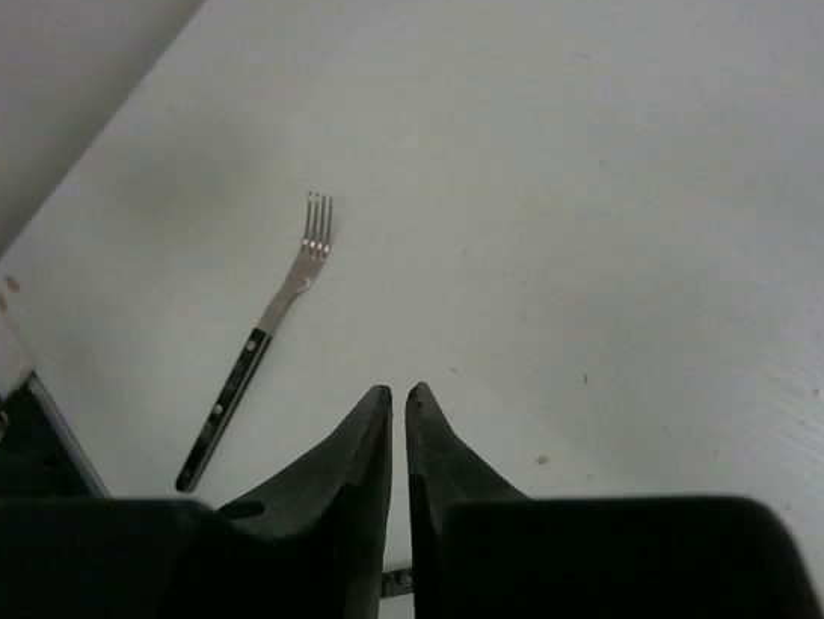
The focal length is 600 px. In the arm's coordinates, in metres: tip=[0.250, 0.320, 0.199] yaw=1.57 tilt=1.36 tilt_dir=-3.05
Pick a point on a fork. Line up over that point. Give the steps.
Fork: pixel (316, 245)
Going straight down, the gripper lands at: (551, 504)
Gap right in the picture ≈ -0.142 m
Gap up in the picture ≈ 0.182 m
Picture right, in the arm's axes = (cos(yaw), sin(yaw)) = (cos(1.57), sin(1.57)) = (0.001, 1.000)
Picture up, in the arm's axes = (-sin(yaw), cos(yaw)) = (-1.000, 0.001)
Move = gap right · picture right + gap up · picture up = -0.142 · (0.001, 1.000) + 0.182 · (-1.000, 0.001) = (-0.182, -0.142) m
New position = tip + move = (0.250, 0.320) + (-0.182, -0.142) = (0.068, 0.178) m
Length of the move = √((-0.182)² + (-0.142)²) = 0.231 m
Lined up before moving (within 0.02 m)? 0.231 ≥ 0.02, so no
